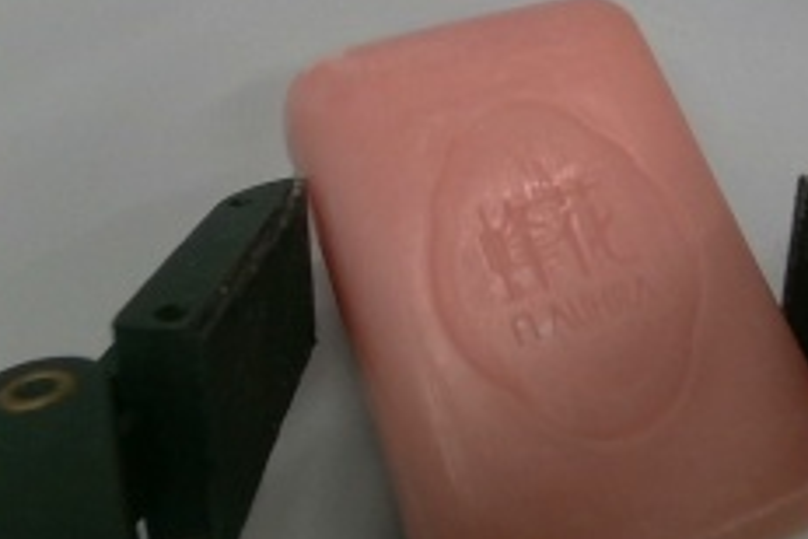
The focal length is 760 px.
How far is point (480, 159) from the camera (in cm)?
9.7
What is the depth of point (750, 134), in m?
0.135
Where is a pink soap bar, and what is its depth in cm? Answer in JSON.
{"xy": [610, 435], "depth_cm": 8.5}
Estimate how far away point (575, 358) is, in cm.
8.8
